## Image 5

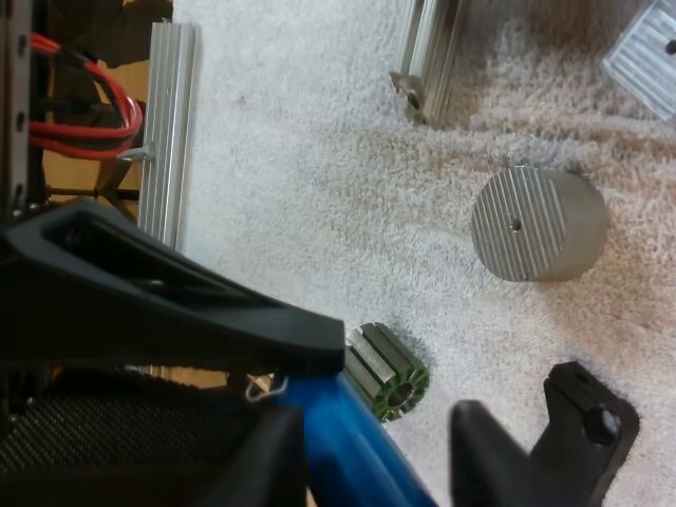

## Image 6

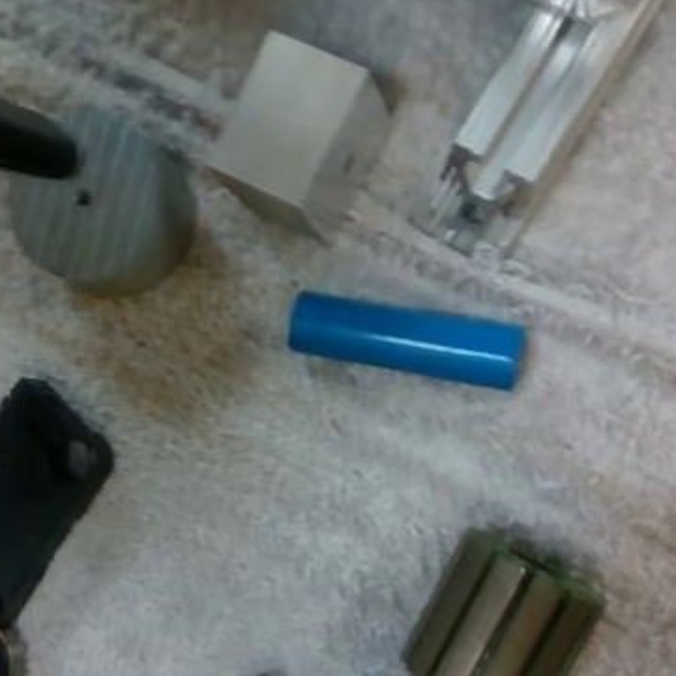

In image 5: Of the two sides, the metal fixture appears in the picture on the right.
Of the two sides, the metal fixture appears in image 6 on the right.
